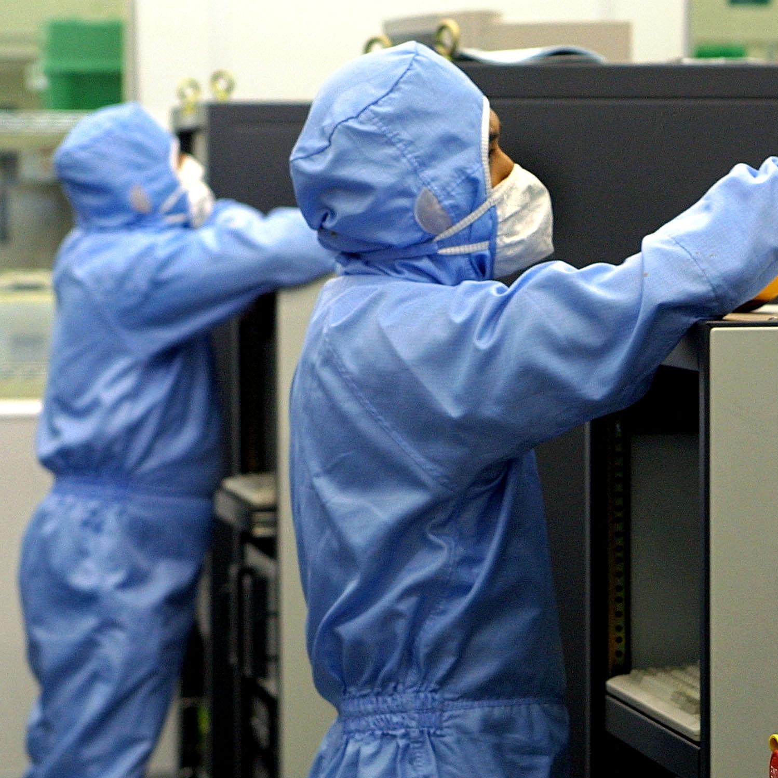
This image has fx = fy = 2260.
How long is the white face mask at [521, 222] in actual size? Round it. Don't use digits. Fourteen centimetres
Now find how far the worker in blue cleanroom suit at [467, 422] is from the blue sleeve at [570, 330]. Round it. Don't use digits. Twenty centimetres
